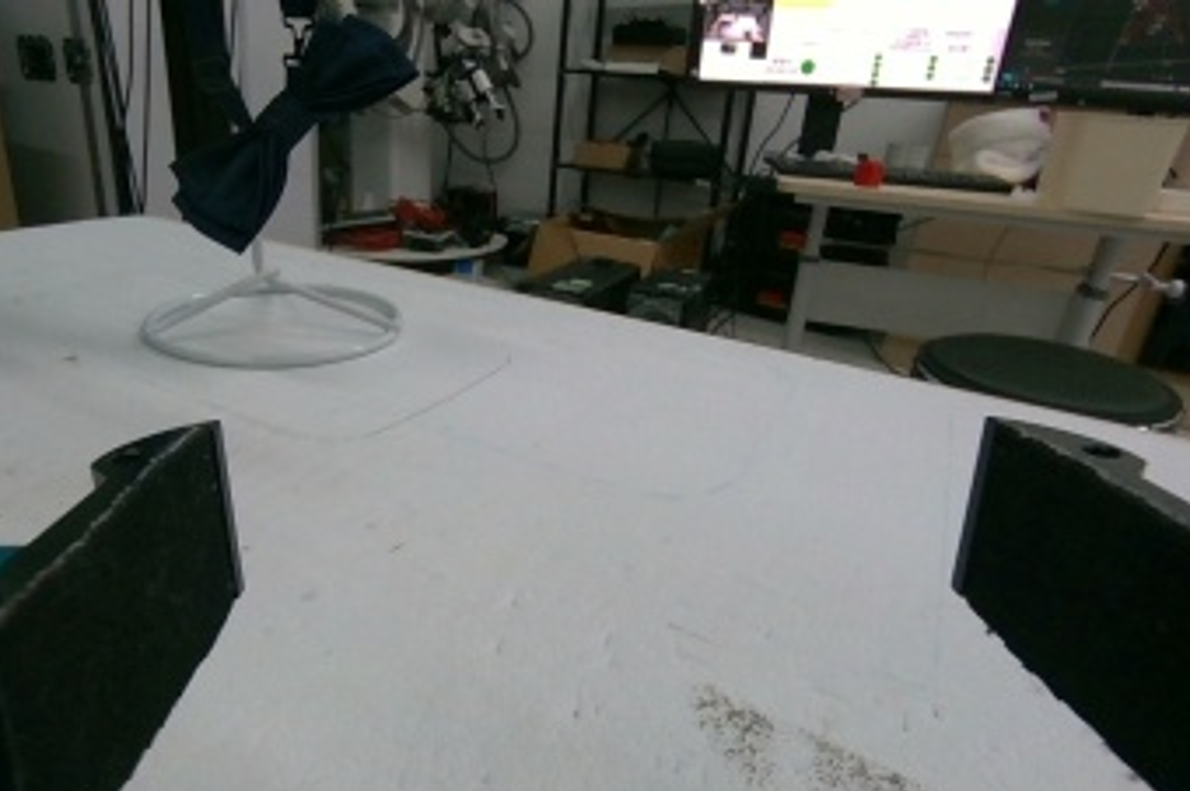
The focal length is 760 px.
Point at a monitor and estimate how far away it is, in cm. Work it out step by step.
Pixel: (789, 43)
Endpoints: (698, 47), (1002, 47)
Apparent size = 1002 - 698 = 304 px
True size ≈ 57.4 cm
Depth = focal length × true size / apparent size = 760 × 57.4 / 304 = 143.5 cm
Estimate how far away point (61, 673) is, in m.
0.058
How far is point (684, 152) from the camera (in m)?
2.872
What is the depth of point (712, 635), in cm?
20.7
